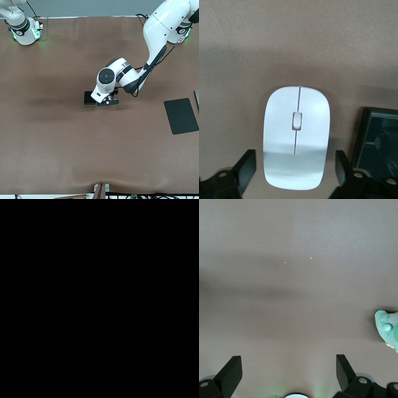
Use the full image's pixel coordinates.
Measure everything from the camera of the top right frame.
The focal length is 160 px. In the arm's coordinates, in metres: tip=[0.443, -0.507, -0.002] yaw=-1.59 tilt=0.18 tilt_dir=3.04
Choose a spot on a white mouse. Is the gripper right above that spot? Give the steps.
White mouse: pixel (296, 141)
Where the gripper would land: (295, 162)
Offset right in the image ≈ 0.003 m
Offset up in the image ≈ 0.036 m
Image right, in the arm's axes = (cos(yaw), sin(yaw)) = (cos(-1.59), sin(-1.59)) = (-0.019, -1.000)
Image up, in the arm's axes = (-sin(yaw), cos(yaw)) = (1.000, -0.019)
Move = offset right · image right + offset up · image up = 0.003 · (-0.019, -1.000) + 0.036 · (1.000, -0.019) = (0.036, -0.004) m
New position = tip + move = (0.443, -0.507) + (0.036, -0.004) = (0.479, -0.511) m
Length of the move = √(0.036² + (-0.004)²) = 0.036 m
Lined up (within 0.02 m)? 0.036 ≥ 0.02, so no
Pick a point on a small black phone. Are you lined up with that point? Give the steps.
Small black phone: pixel (395, 145)
Where the gripper would land: (295, 162)
Offset right in the image ≈ 0.093 m
Offset up in the image ≈ 0.025 m
Image right, in the arm's axes = (cos(yaw), sin(yaw)) = (cos(-1.59), sin(-1.59)) = (-0.019, -1.000)
Image up, in the arm's axes = (-sin(yaw), cos(yaw)) = (1.000, -0.019)
Move = offset right · image right + offset up · image up = 0.093 · (-0.019, -1.000) + 0.025 · (1.000, -0.019) = (0.023, -0.093) m
New position = tip + move = (0.443, -0.507) + (0.023, -0.093) = (0.466, -0.600) m
Length of the move = √(0.023² + (-0.093)²) = 0.096 m
Lined up (within 0.02 m)? 0.096 ≥ 0.02, so no
